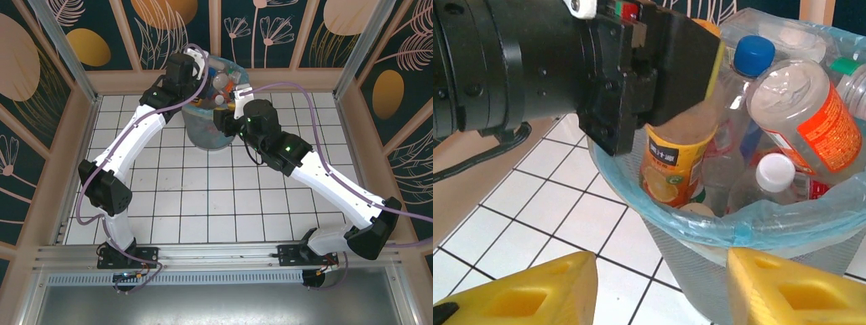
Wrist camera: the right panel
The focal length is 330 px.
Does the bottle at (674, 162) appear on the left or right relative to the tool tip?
For the bottle at (674, 162), it's right.
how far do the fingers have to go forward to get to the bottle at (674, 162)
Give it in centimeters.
Looks like 13.8 centimeters.
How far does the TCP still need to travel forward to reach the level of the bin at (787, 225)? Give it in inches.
The bin at (787, 225) is 3.1 inches ahead.
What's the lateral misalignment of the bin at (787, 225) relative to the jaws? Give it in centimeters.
It comes to 7.3 centimeters to the right.
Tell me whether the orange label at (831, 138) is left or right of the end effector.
Hmm, right.
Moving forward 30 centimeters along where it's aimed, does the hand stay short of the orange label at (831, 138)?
No.
